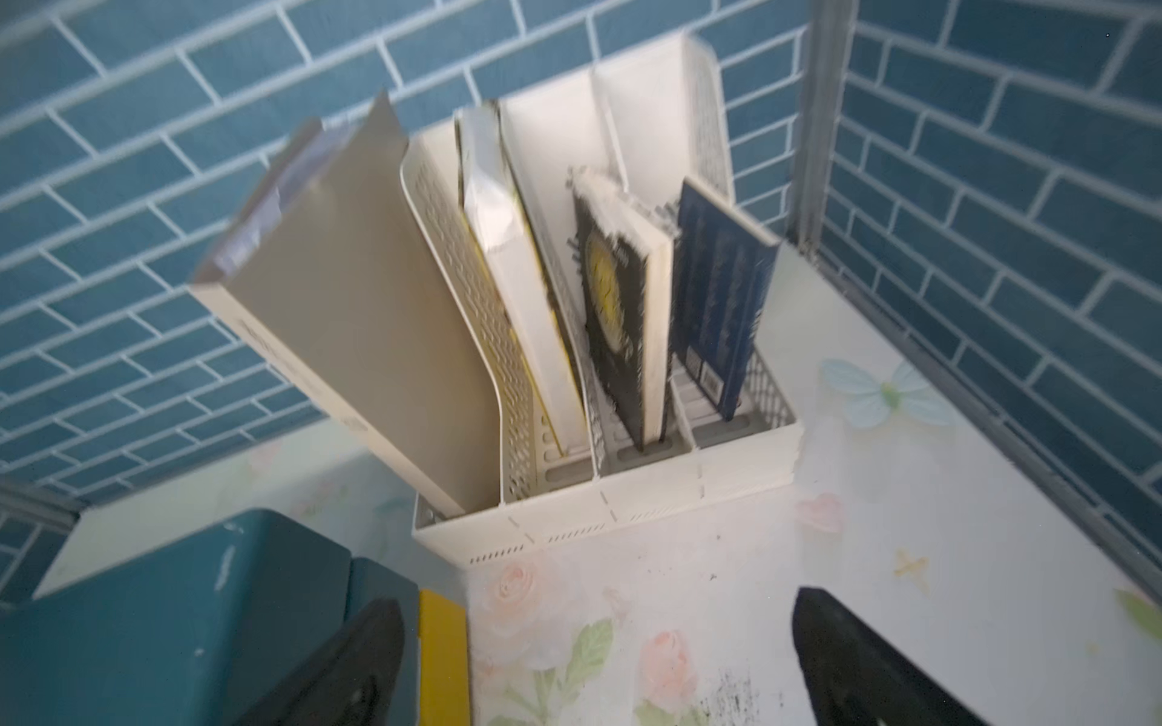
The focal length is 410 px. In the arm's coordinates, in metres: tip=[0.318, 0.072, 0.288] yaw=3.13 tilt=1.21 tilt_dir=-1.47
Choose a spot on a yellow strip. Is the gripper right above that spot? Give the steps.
Yellow strip: pixel (443, 654)
Going straight down, the gripper lands at: (697, 716)
Offset right in the image ≈ -0.189 m
Offset up in the image ≈ 0.036 m
Image right, in the arm's axes = (cos(yaw), sin(yaw)) = (cos(3.13), sin(3.13)) = (-1.000, 0.012)
Image up, in the arm's axes = (-sin(yaw), cos(yaw)) = (-0.012, -1.000)
Move = offset right * image right + offset up * image up = -0.189 * (-1.000, 0.012) + 0.036 * (-0.012, -1.000) = (0.189, -0.038) m
Target = tip + move = (0.318, 0.072) + (0.189, -0.038) = (0.507, 0.034) m
Length of the move = sqrt(0.189^2 + (-0.038)^2) = 0.193 m
Lined up (within 0.02 m)? 0.193 >= 0.02, so no
